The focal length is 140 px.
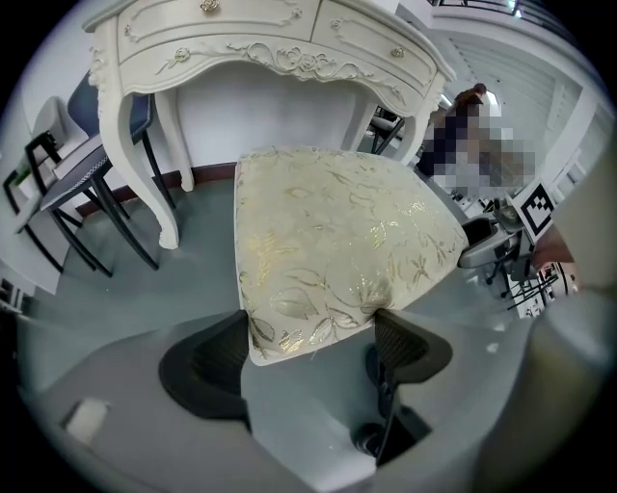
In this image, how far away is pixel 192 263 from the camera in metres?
0.461

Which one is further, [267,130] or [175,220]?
[267,130]

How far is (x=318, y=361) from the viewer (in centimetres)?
38.1

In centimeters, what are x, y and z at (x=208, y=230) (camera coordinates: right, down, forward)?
(-44.0, -5.6, 54.8)

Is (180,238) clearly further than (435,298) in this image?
No

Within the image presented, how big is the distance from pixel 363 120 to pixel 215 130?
29.46 inches

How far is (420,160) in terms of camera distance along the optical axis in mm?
1642

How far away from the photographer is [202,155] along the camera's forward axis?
1.901ft

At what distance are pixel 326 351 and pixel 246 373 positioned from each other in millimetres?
255

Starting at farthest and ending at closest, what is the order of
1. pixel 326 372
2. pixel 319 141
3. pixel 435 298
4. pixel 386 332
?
pixel 319 141, pixel 435 298, pixel 326 372, pixel 386 332

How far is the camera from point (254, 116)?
1.745 ft

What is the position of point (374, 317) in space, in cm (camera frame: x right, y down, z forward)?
(3.9, 4.6, 8.1)

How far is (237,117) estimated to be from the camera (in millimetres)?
505

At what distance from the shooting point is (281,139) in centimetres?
67.2

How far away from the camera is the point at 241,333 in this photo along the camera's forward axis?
67mm

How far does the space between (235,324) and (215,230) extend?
0.626 meters

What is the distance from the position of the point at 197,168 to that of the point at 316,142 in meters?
0.684

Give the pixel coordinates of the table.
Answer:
[261,39]
